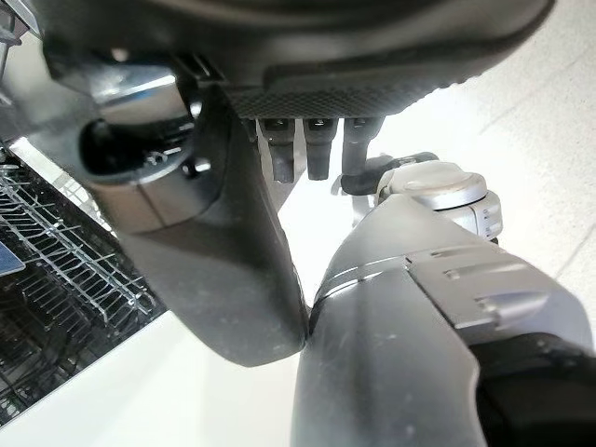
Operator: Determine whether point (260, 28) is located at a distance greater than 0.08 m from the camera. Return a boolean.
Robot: False
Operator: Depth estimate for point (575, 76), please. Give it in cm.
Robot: About 53.3 cm.
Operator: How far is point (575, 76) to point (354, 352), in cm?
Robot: Estimated: 77.3 cm.
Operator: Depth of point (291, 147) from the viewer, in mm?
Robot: Its depth is about 163 mm.
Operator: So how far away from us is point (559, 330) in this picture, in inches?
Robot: About 2.5 in.
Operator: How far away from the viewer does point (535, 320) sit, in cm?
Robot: It's about 6.3 cm away.
